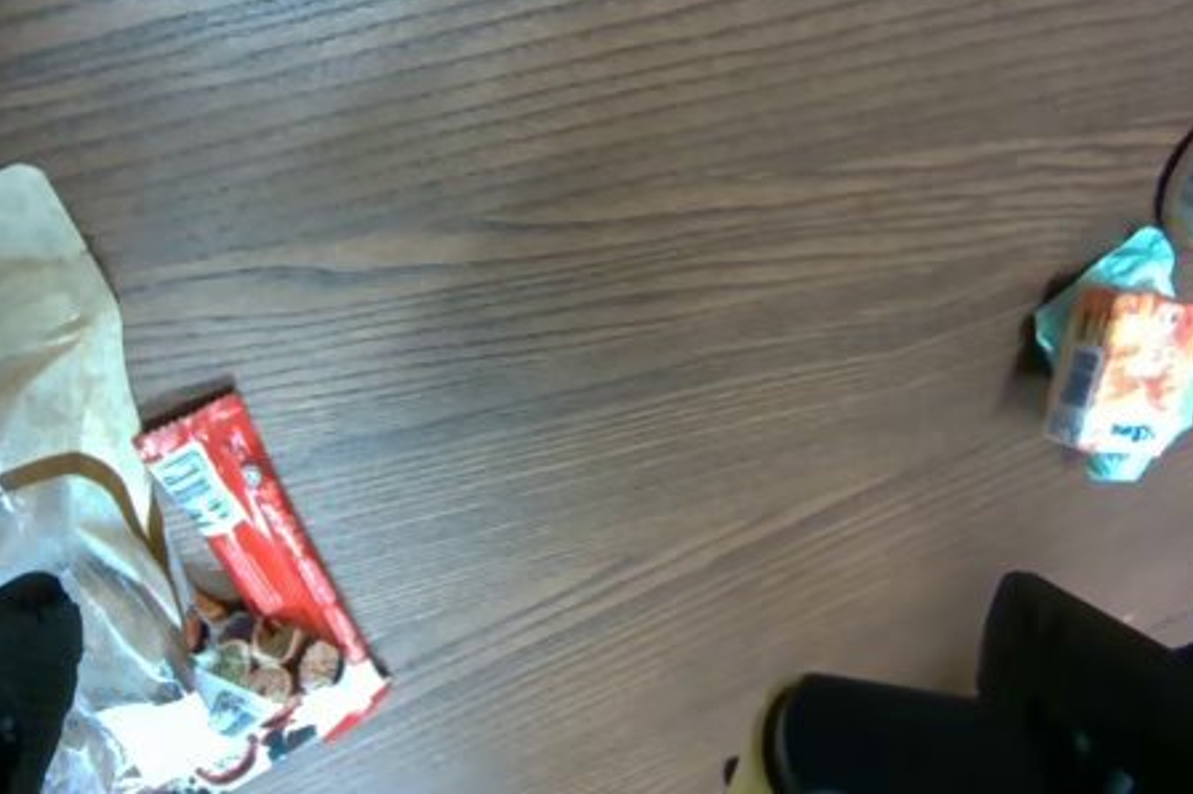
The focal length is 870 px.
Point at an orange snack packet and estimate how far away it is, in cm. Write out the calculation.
Location: (1130, 345)
Opposite edges: (1104, 451), (1144, 290)
Span in the image = √((1144 - 1104)² + (451 - 290)²) = 166 px
Actual span ≈ 7.6 cm
Depth = focal length × actual span / span in the image = 870 × 7.6 / 166 = 39.8 cm
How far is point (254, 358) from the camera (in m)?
0.28
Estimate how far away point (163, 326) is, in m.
0.26
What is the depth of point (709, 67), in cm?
29.7
